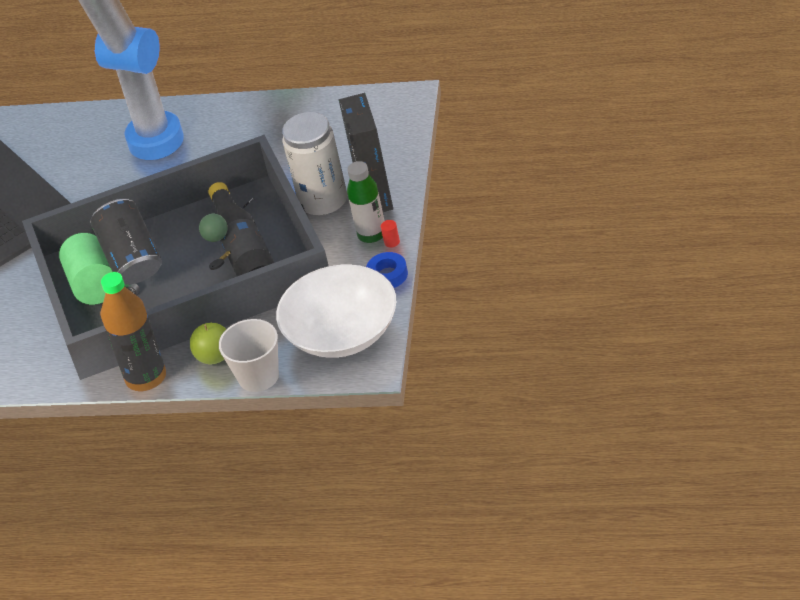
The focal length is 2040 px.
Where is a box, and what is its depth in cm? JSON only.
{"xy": [365, 143], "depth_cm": 305.6}
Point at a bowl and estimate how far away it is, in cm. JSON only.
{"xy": [336, 310], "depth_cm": 301.2}
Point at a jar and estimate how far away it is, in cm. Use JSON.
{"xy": [314, 163], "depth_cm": 309.1}
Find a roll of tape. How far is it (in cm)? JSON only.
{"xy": [390, 262], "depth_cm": 305.8}
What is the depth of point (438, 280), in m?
3.924
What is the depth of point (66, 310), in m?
3.104
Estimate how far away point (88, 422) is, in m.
3.800
